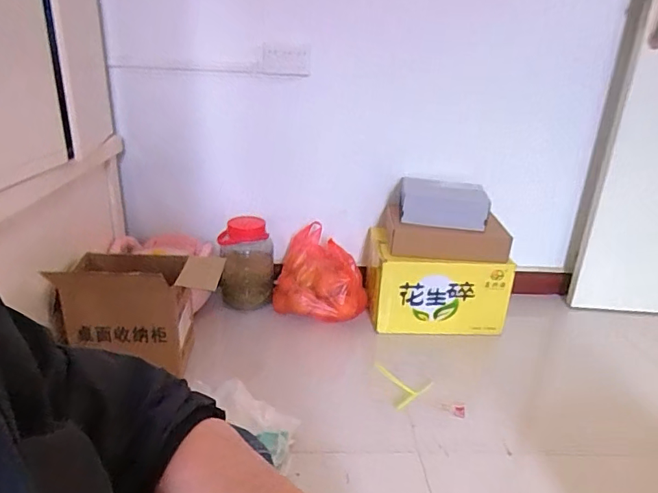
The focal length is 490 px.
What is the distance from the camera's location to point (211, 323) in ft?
5.065

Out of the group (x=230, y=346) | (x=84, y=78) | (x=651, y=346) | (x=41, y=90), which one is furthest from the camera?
(x=651, y=346)

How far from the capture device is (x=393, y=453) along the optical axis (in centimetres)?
108.3

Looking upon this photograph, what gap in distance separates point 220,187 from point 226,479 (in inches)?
56.64

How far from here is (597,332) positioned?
1.729 m

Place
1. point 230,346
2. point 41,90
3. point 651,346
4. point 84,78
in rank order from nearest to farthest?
point 41,90 < point 84,78 < point 230,346 < point 651,346

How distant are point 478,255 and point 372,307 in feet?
1.213

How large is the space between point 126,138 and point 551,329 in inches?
63.67

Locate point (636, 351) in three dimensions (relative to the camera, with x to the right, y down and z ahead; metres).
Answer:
(1.068, 0.366, 1.704)

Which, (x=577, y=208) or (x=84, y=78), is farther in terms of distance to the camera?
(x=577, y=208)

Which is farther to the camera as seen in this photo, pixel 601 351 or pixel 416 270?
pixel 601 351

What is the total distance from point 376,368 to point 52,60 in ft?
3.535

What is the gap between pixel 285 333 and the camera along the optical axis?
1.527 metres

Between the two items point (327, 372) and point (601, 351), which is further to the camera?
point (601, 351)

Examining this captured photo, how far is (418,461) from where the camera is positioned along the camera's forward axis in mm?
1058

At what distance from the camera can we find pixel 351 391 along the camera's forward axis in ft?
4.472

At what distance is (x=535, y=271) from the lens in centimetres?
169.9

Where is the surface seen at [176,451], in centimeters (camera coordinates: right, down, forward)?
(-9.6, 13.0, 31.1)

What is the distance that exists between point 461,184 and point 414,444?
0.746 m

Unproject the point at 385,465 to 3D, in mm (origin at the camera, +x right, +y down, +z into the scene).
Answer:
(123, 481, 1079)

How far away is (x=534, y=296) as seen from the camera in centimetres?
173.2

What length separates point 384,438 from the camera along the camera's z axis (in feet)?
3.953

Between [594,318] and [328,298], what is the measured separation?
968 mm
